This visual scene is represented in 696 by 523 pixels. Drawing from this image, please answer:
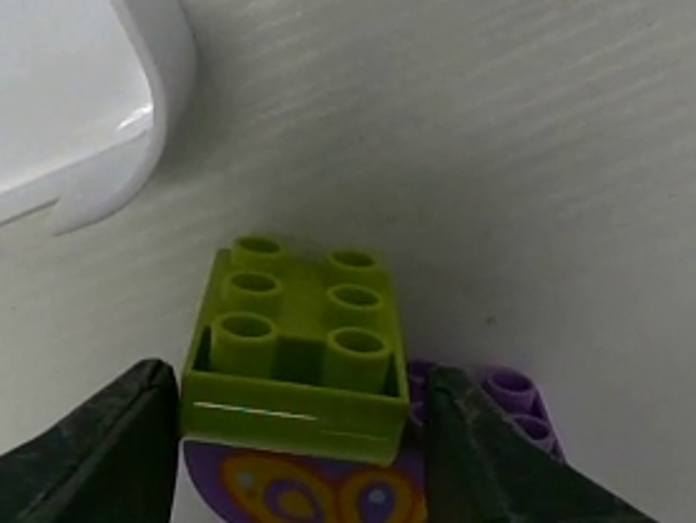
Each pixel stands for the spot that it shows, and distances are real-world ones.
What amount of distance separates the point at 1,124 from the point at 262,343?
0.06 meters

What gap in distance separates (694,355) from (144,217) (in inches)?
4.10

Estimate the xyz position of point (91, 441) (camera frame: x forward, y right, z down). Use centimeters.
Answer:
(10.9, -2.8, 2.0)

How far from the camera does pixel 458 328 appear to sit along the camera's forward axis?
0.596 feet

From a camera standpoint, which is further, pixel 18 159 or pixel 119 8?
pixel 18 159

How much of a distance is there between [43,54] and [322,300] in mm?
61

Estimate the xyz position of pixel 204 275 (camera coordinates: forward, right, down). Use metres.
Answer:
(0.177, -0.026, 0.002)

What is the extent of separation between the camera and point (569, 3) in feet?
0.53

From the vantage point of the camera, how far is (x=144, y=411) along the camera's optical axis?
12.7cm

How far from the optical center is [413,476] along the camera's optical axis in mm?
153

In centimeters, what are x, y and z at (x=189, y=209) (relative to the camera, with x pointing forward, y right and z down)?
(17.3, -2.8, -0.9)

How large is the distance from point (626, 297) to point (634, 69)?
0.04 metres

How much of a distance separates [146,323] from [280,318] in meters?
0.04

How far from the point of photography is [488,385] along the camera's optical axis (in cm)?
18.0

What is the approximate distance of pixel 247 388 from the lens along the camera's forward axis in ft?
0.45

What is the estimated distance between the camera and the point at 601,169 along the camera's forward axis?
0.17 metres

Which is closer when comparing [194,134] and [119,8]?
[119,8]

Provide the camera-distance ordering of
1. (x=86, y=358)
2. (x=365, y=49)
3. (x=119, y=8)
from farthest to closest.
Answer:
(x=86, y=358) → (x=365, y=49) → (x=119, y=8)

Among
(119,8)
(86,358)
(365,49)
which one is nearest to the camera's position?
(119,8)

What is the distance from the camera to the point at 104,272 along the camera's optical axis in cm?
17.7

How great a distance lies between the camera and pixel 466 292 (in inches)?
7.05
